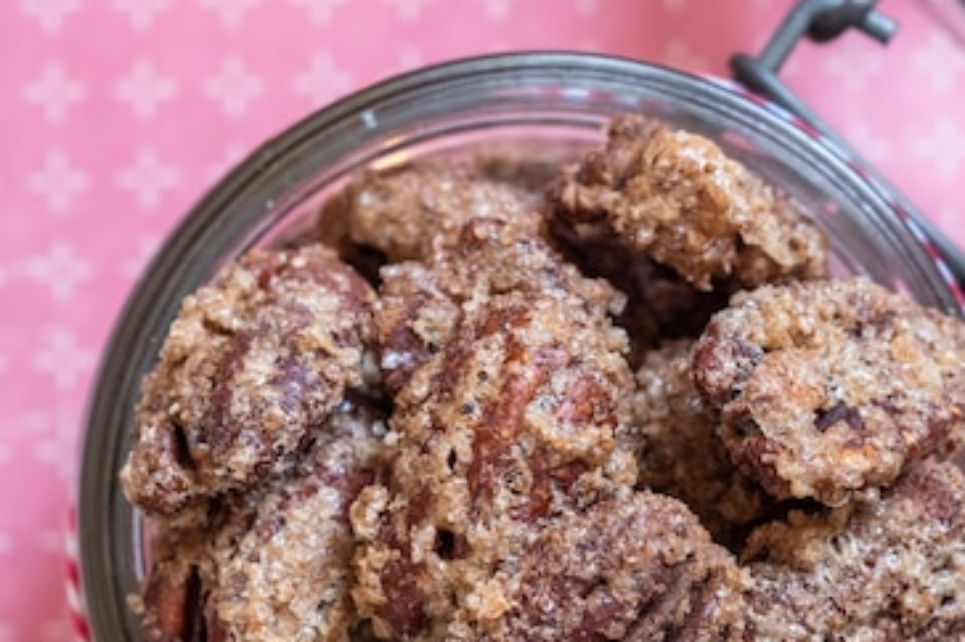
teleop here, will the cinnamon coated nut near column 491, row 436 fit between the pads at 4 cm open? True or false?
true

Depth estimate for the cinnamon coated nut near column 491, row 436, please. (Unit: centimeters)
24.8 cm

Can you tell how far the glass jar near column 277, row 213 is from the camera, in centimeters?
28.5 cm

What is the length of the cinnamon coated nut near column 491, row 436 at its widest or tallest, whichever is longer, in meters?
0.036 m

